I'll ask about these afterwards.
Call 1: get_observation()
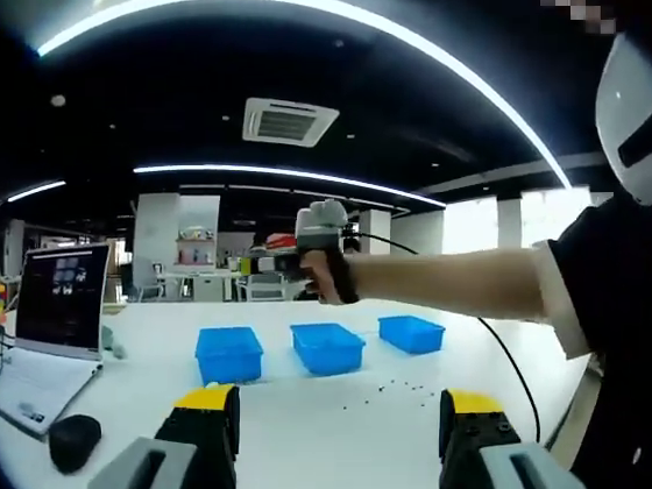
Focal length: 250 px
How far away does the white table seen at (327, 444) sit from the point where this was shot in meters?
around 0.21 metres
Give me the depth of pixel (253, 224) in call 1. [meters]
around 5.05 metres
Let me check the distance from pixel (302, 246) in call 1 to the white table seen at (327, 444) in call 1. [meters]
around 0.26 metres
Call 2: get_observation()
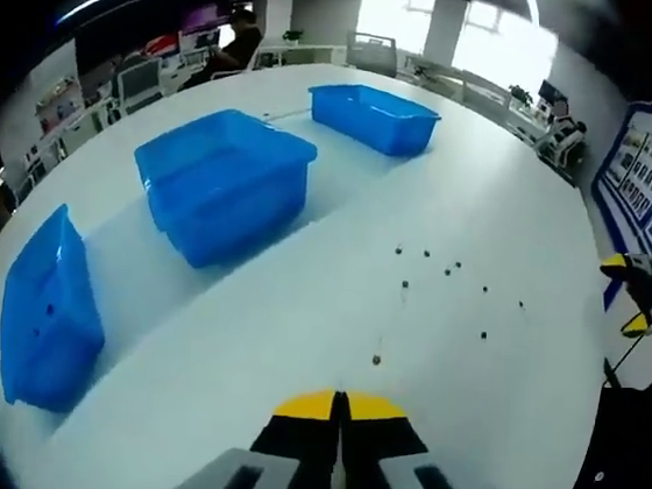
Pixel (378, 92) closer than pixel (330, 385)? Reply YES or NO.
NO
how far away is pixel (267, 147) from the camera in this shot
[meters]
around 0.22 metres
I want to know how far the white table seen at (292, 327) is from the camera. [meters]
around 0.14 metres
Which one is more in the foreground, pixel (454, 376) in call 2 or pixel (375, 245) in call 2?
pixel (454, 376) in call 2
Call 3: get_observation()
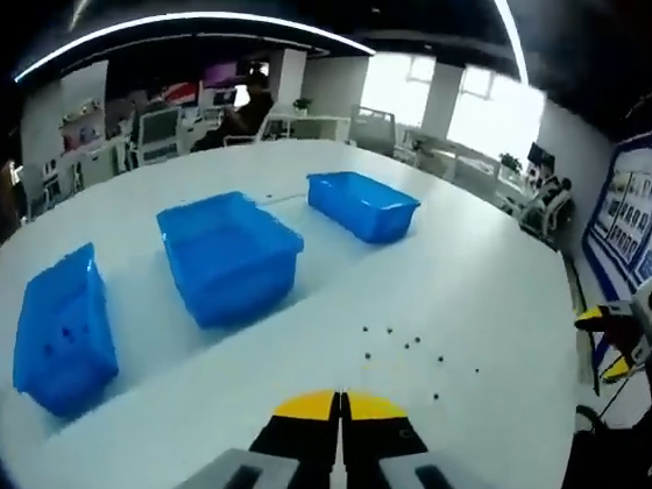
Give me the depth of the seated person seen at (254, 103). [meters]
around 1.93 metres
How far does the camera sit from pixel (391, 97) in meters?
around 4.19 metres
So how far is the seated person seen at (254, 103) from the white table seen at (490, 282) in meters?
around 2.32 metres
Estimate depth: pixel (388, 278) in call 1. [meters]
around 0.29 metres
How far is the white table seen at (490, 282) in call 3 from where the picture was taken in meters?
around 0.32 metres
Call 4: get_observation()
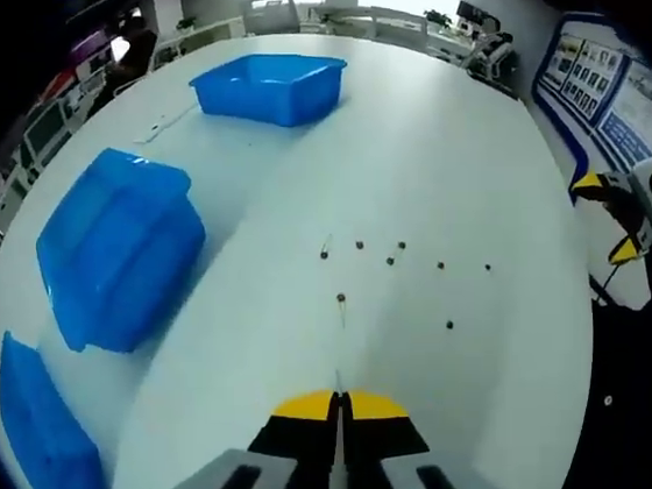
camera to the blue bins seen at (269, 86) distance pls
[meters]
around 0.20 metres
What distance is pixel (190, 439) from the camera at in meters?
around 0.09 metres
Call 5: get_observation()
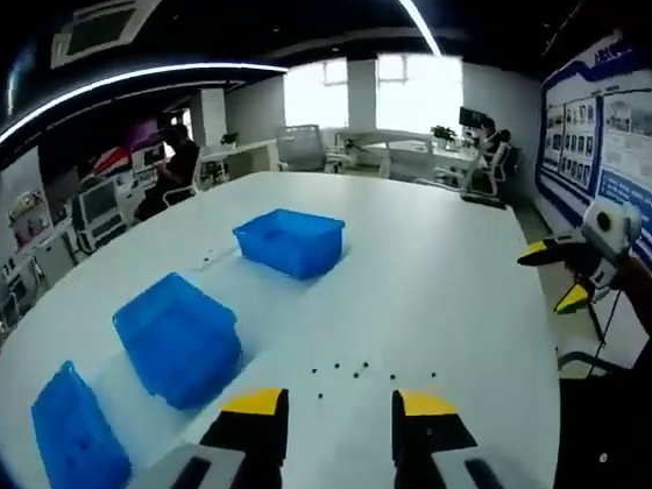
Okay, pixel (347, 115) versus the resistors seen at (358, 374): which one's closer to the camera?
the resistors seen at (358, 374)
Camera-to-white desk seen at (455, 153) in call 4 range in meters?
around 0.24 metres
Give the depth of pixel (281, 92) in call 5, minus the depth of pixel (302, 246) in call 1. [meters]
4.20 metres
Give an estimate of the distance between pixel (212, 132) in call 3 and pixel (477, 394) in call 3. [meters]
around 2.66 metres
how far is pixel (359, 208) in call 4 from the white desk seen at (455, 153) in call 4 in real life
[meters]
around 0.16 metres
